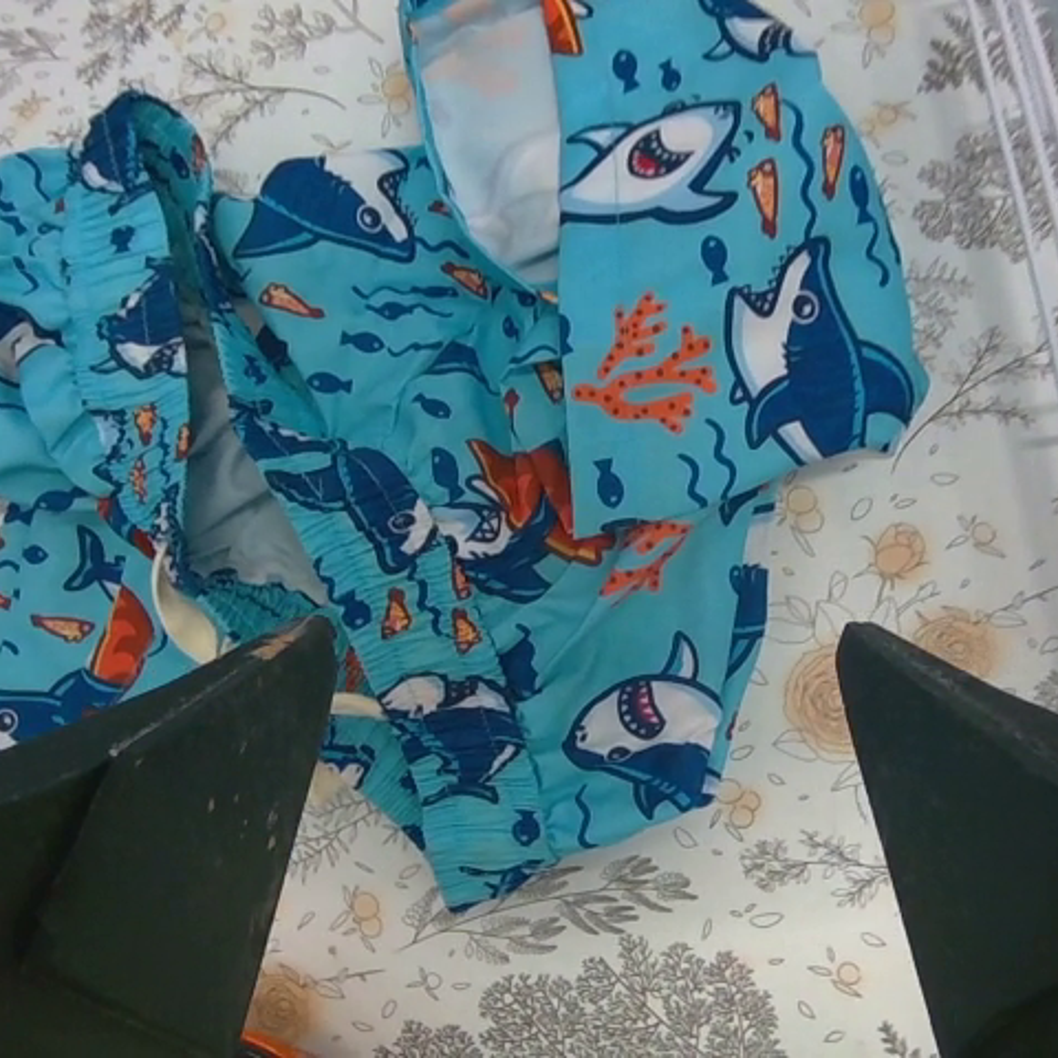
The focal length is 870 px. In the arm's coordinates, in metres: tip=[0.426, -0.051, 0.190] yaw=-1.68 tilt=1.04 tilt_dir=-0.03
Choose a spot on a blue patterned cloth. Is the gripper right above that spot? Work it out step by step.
Blue patterned cloth: at (466, 397)
Going straight down, the gripper lands at: (646, 659)
Error right in the picture: about -0.060 m
Error up in the picture: about 0.088 m
Picture right, in the arm's axes = (cos(yaw), sin(yaw)) = (cos(-1.68), sin(-1.68)) = (-0.109, -0.994)
Picture up, in the arm's axes = (-sin(yaw), cos(yaw)) = (0.994, -0.109)
Move = error right * picture right + error up * picture up = -0.060 * (-0.109, -0.994) + 0.088 * (0.994, -0.109) = (0.094, 0.050) m
Target = tip + move = (0.426, -0.051) + (0.094, 0.050) = (0.520, -0.001) m
Length of the move = sqrt(0.094^2 + 0.050^2) = 0.106 m
Lined up (within 0.02 m)? 0.106 >= 0.02, so no
